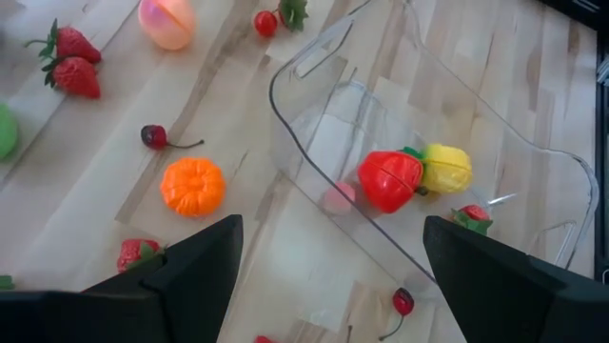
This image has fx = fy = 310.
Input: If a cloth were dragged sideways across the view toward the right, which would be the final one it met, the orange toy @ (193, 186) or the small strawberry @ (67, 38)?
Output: The orange toy.
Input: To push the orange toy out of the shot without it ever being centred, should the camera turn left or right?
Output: Right.
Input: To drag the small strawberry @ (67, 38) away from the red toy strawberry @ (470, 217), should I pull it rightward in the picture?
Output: No.
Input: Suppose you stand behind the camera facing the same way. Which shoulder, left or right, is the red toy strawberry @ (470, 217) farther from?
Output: Left.
